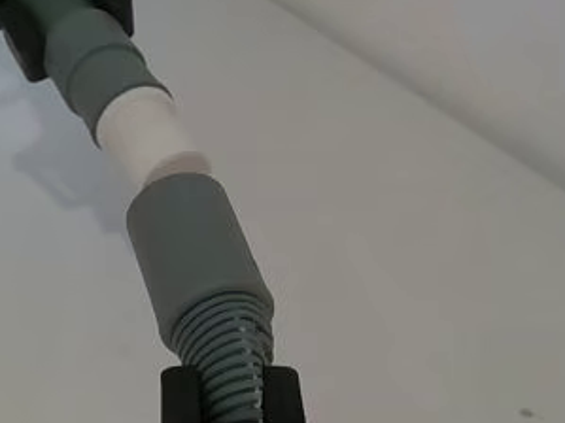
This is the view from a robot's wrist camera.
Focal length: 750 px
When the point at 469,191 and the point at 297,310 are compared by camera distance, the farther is the point at 469,191.
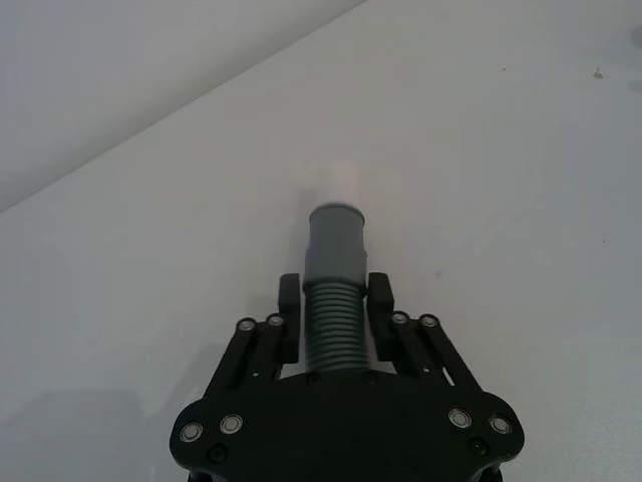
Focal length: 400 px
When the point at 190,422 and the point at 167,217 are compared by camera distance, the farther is the point at 167,217.
